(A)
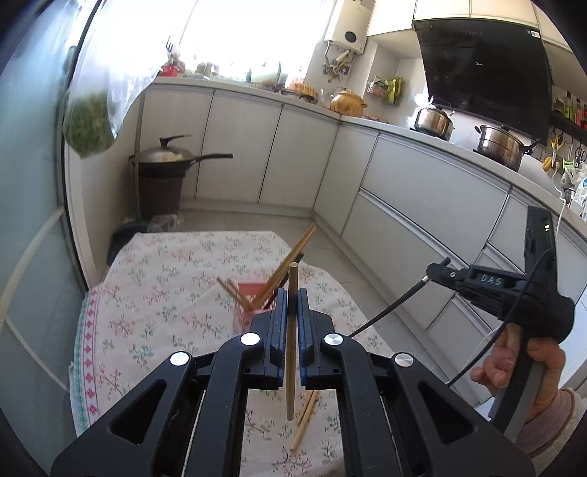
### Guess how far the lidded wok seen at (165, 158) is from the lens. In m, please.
Approximately 0.819 meters

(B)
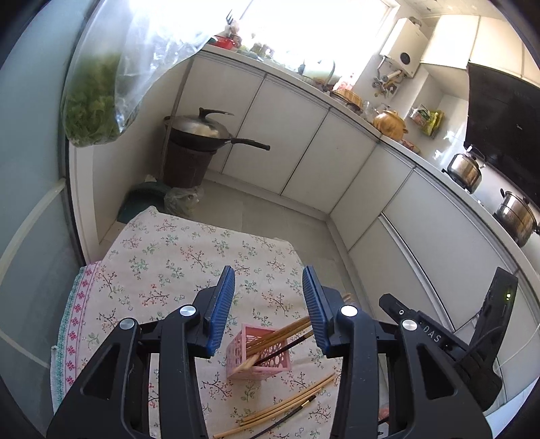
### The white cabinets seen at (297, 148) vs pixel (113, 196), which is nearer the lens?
Pixel (113, 196)

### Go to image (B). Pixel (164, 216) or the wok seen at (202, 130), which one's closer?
Pixel (164, 216)

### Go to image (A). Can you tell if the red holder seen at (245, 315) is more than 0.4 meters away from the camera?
No

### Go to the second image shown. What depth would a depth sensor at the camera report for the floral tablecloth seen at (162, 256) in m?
Approximately 0.414 meters

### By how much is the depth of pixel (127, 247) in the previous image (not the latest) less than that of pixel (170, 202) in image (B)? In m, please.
0.264 meters

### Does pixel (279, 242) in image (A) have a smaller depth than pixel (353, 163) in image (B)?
Yes

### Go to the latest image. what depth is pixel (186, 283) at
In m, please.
Approximately 0.395 meters

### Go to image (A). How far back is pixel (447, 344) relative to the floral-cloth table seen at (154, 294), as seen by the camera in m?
Approximately 0.255 meters

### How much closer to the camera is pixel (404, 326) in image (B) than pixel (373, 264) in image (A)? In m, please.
1.009 meters

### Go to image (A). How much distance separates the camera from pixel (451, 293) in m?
Approximately 0.671 meters

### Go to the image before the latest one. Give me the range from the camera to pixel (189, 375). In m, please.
Approximately 0.058 meters

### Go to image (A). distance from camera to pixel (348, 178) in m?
Approximately 1.249 meters

